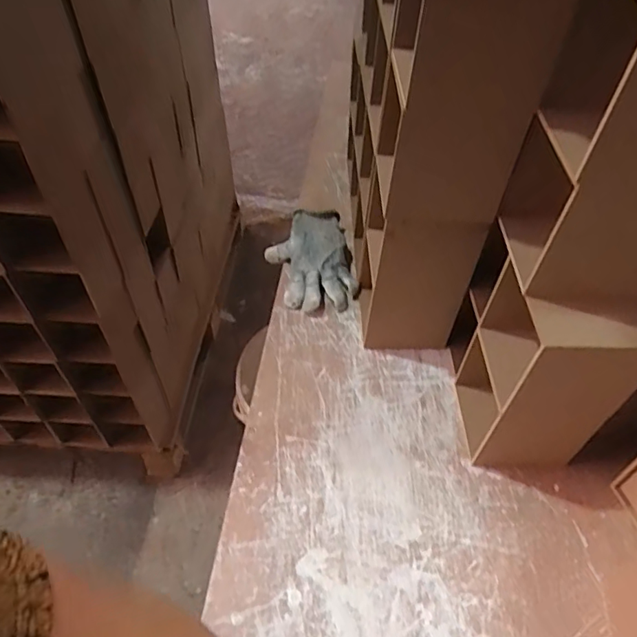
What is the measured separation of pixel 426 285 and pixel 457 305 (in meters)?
0.05

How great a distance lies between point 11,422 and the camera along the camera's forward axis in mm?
1164

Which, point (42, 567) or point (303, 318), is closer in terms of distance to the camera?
point (42, 567)

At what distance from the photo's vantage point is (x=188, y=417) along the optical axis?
133.4 cm

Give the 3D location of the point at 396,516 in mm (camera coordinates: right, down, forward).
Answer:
(81, 206, 536)

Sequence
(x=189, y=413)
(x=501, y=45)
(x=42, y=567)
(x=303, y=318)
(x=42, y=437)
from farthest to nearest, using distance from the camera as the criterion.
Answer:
(x=189, y=413) → (x=42, y=437) → (x=303, y=318) → (x=501, y=45) → (x=42, y=567)

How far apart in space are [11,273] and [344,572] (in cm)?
68.1

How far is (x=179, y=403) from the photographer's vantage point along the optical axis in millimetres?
1295

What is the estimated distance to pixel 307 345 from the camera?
68.6cm

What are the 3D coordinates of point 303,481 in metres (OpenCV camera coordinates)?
(-0.016, 0.177, 0.559)

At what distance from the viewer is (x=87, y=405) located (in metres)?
1.09

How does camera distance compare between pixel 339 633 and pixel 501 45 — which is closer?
pixel 501 45

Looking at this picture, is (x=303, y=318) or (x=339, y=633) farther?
(x=303, y=318)

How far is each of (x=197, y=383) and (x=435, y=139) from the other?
3.503 ft

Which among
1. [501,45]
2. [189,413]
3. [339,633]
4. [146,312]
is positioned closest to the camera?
[501,45]

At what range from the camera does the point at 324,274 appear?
738 mm

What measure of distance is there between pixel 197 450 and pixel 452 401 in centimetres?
86.6

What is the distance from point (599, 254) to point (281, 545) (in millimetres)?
406

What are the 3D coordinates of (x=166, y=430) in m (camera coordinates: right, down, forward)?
(-0.353, 0.261, 1.212)

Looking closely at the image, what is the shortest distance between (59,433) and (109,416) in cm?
15.8

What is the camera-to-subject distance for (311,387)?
643mm

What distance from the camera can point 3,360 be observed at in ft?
3.23

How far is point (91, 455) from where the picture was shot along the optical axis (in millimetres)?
1325
